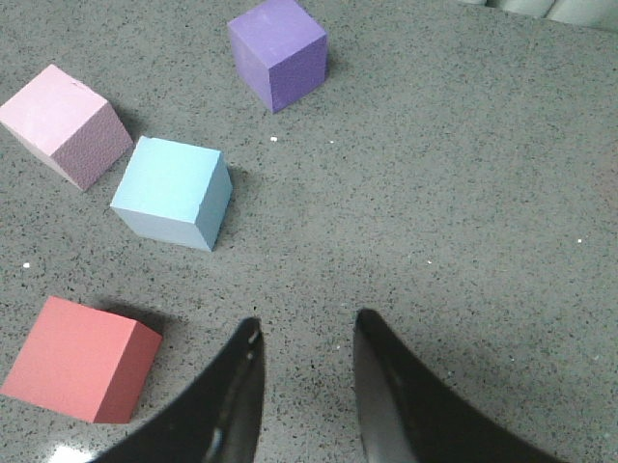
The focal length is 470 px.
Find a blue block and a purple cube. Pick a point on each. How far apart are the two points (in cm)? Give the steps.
Blue block: pixel (172, 195), depth ~ 33.1 cm
Purple cube: pixel (280, 45), depth ~ 38.6 cm
Gap across the image ~ 14.3 cm
Depth gap = 38.6 - 33.1 = 5.5 cm
Distance = sqrt(gap across the image**2 + depth gap**2) = sqrt(14.3**2 + 5.5**2) = 15.3 cm
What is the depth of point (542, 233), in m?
0.388
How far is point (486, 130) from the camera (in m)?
0.427
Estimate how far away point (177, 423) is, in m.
0.071
